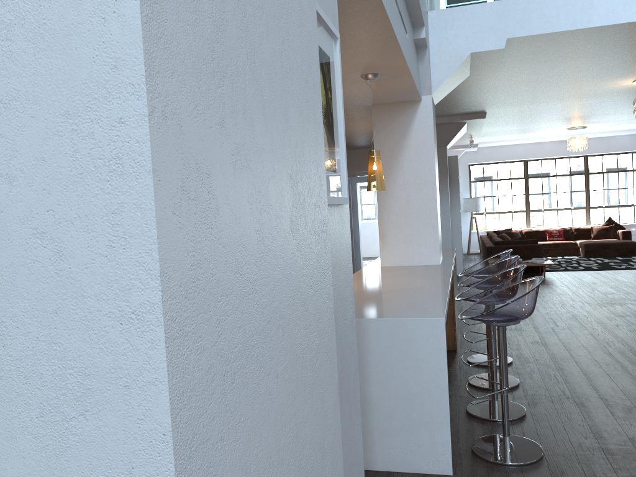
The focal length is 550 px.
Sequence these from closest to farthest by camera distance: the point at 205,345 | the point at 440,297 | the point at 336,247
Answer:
the point at 205,345 < the point at 336,247 < the point at 440,297

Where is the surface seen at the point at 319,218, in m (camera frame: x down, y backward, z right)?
(-0.04, -0.97, 0.00)

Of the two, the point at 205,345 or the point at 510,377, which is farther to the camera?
the point at 510,377

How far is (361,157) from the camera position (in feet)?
31.4

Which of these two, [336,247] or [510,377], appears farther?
[510,377]

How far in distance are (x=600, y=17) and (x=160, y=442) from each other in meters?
5.71

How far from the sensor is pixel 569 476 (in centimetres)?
289

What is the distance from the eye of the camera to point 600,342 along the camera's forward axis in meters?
5.46

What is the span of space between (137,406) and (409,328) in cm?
262

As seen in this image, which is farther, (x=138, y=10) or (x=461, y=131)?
(x=461, y=131)

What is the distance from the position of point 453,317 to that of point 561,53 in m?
3.07

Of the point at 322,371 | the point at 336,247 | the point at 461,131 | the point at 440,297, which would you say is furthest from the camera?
the point at 461,131

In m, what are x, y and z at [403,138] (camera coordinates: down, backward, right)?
(-1.00, -5.52, 0.86)

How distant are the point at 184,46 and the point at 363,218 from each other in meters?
32.4

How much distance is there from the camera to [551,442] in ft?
10.8

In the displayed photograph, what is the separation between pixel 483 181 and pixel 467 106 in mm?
7486

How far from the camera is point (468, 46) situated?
17.4ft

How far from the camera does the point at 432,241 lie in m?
5.51

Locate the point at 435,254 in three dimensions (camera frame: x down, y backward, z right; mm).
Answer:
(165, -5506, 1177)

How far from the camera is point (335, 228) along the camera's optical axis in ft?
5.02

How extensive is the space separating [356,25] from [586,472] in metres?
2.73

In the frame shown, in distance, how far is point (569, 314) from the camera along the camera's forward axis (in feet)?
22.4

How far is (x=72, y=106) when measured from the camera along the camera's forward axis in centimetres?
47
